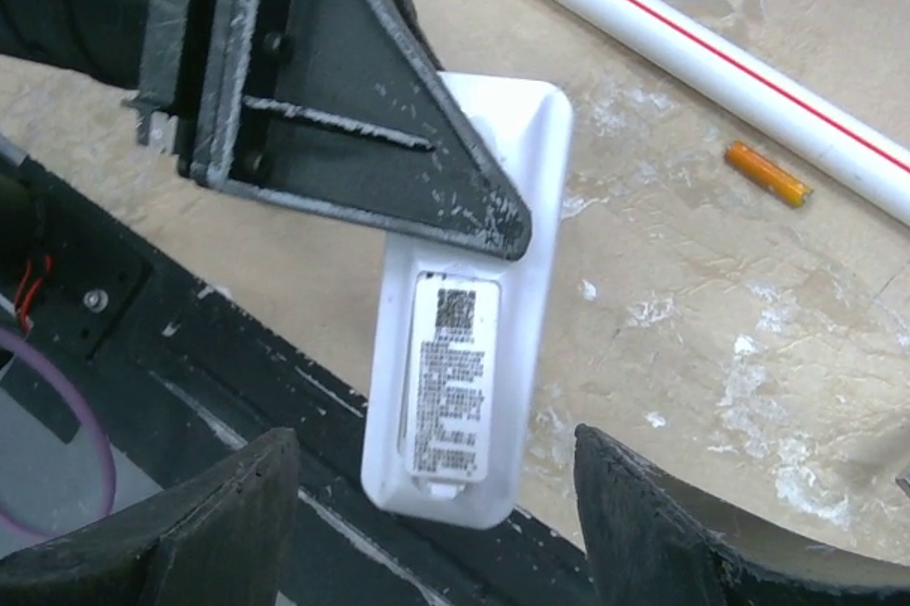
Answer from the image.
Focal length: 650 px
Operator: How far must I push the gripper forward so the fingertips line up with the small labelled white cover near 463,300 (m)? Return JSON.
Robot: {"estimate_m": 0.046}
